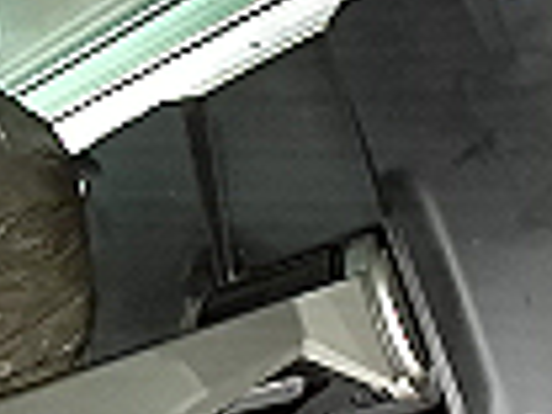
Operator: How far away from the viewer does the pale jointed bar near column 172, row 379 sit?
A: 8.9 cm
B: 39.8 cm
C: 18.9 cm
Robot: C
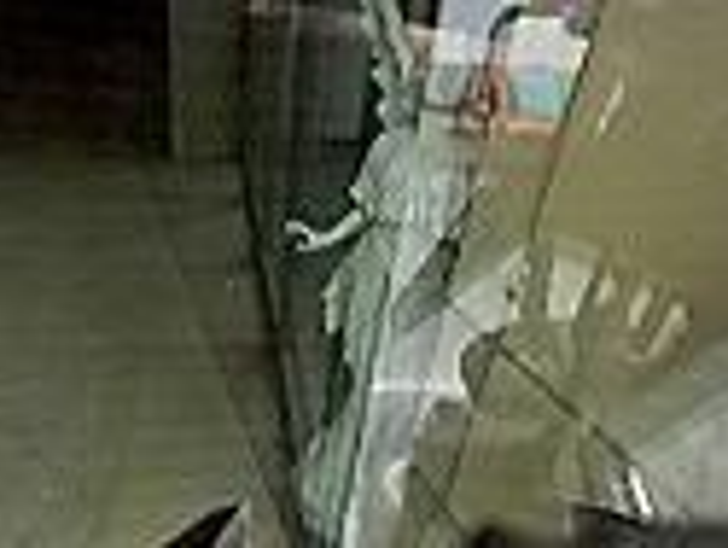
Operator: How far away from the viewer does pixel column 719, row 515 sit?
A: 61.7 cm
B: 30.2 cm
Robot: B
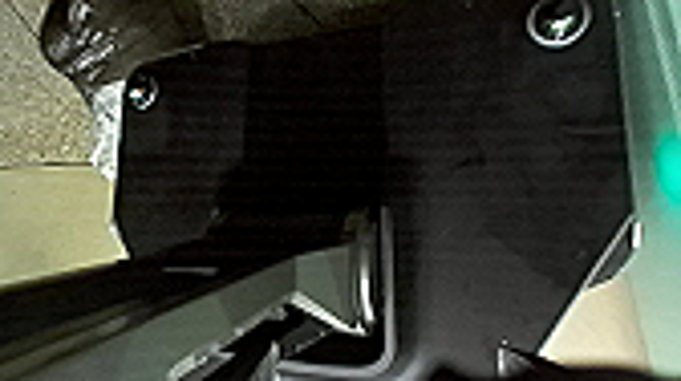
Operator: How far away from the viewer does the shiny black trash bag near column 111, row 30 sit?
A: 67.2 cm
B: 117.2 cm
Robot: A
